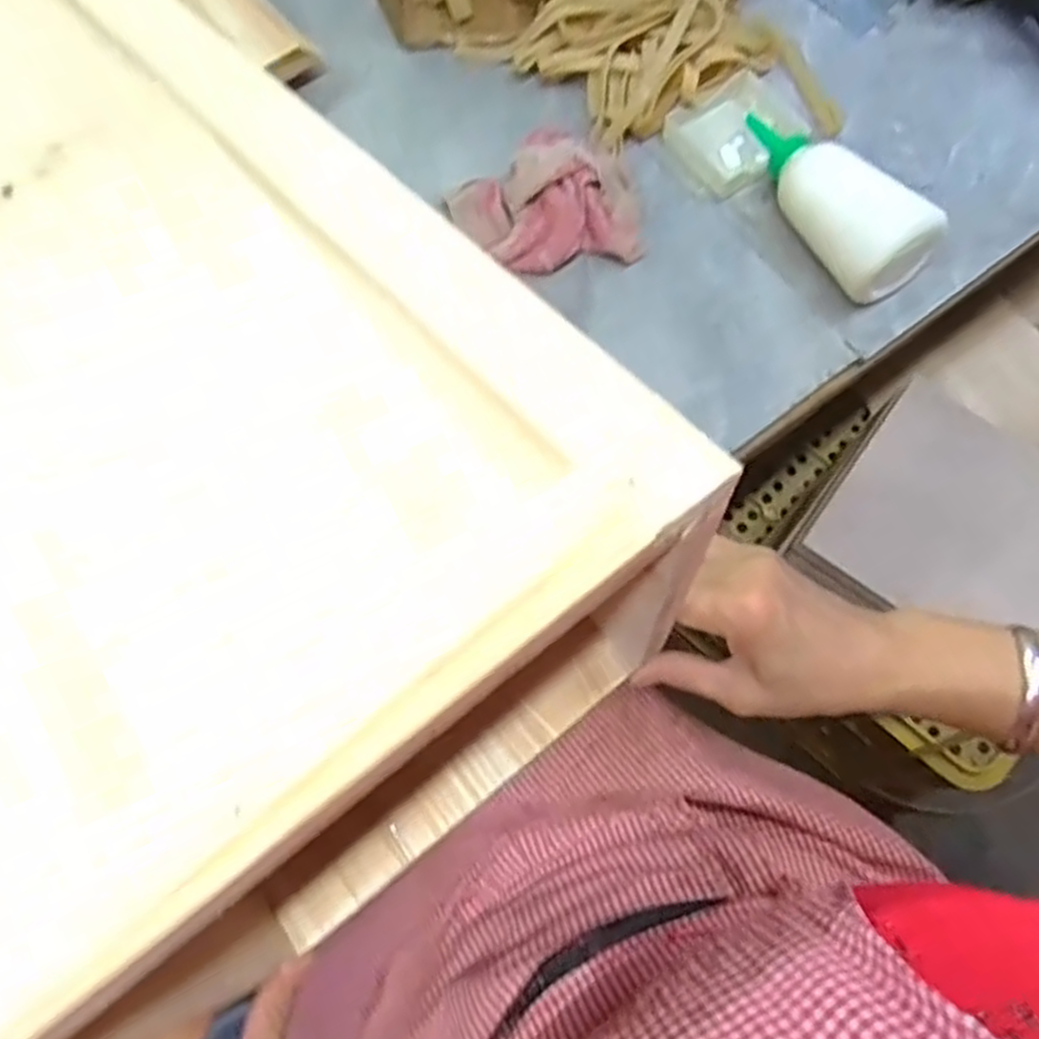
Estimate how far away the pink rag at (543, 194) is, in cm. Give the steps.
Edge pixels: (443, 204), (637, 204)
Physical size ~ 13.2 cm
Size in the image = 637 - 443 = 194 px
Focal length ~ 760 px
Distance = focal length * physical size / size in the image = 760 * 13.2 / 194 = 51.7 cm
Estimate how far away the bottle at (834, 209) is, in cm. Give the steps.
Edge pixels: (746, 117), (940, 240)
Physical size ~ 15.0 cm
Size in the image = sqrt((940 - 746)**2 + (240 - 117)**2) = 230 px
Distance = focal length * physical size / size in the image = 760 * 15.0 / 230 = 49.6 cm
